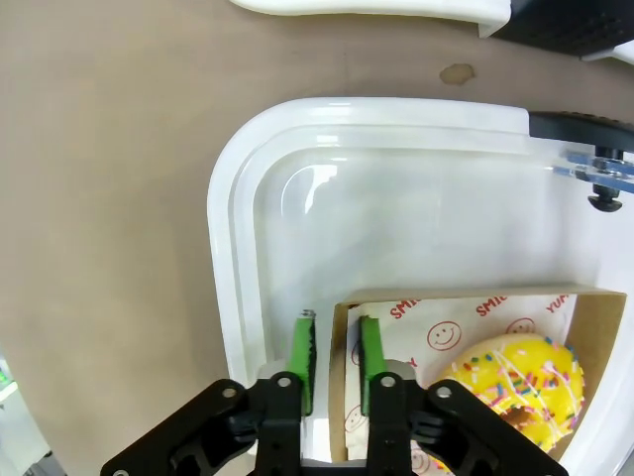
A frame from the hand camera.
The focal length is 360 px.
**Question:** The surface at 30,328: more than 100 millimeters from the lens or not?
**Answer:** Yes

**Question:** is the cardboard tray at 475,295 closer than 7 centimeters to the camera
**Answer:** No

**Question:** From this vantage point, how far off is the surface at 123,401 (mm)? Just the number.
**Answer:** 213

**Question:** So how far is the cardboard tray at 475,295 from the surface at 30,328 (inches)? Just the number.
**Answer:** 11.8

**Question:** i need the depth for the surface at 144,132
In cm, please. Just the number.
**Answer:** 15.7

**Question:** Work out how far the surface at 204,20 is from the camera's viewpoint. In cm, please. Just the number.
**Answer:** 13.9

